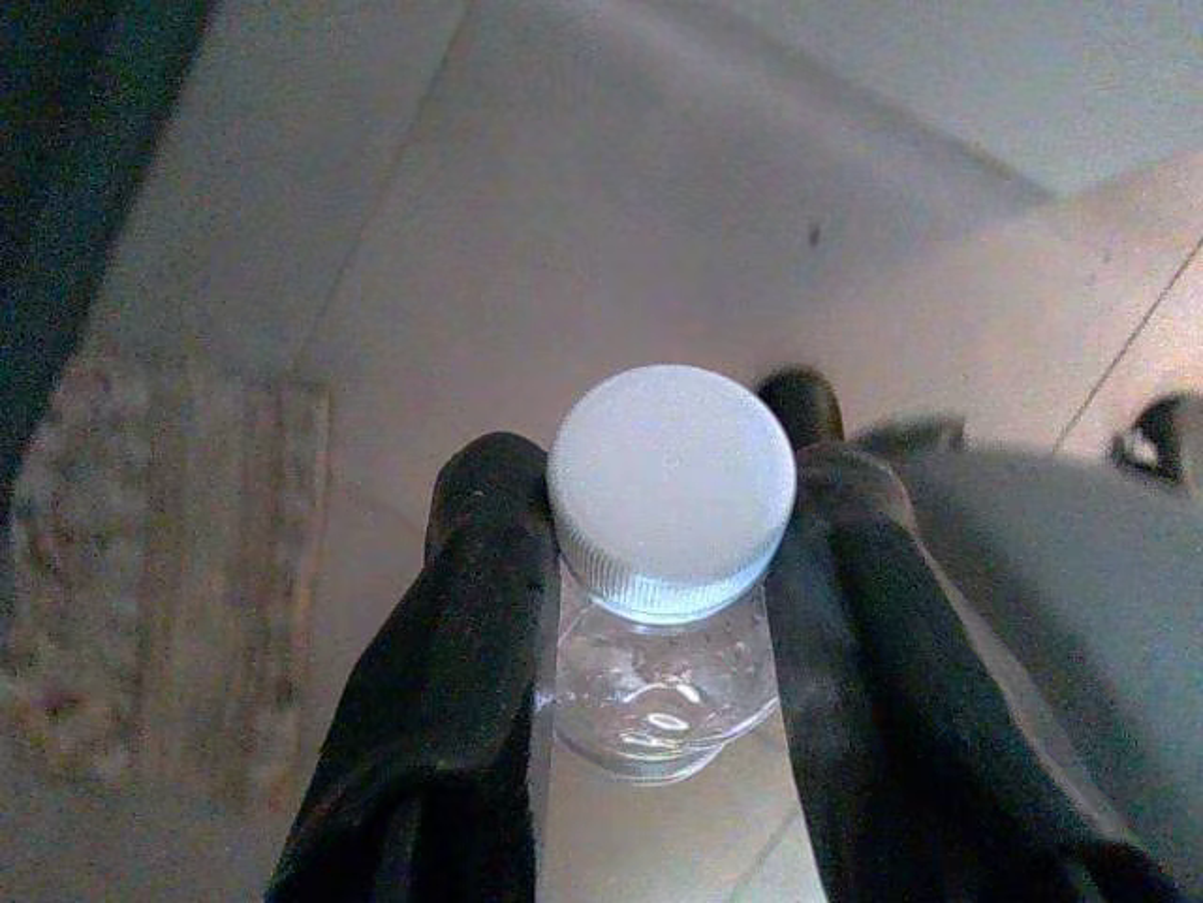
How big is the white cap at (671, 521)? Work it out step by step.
Actual size: about 3.0 cm
Endpoints: (671, 365), (671, 623)
Apparent size = 623 - 365 = 258 px
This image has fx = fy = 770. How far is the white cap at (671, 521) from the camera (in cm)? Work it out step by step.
Depth = focal length * actual size / apparent size = 770 * 3.0 / 258 = 9.0 cm
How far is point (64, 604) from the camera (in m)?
0.751
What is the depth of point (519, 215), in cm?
65.0
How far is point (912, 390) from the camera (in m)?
0.626
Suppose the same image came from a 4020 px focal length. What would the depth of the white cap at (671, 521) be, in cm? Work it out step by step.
Depth = focal length * actual size / apparent size = 4020 * 3.0 / 258 = 46.7 cm
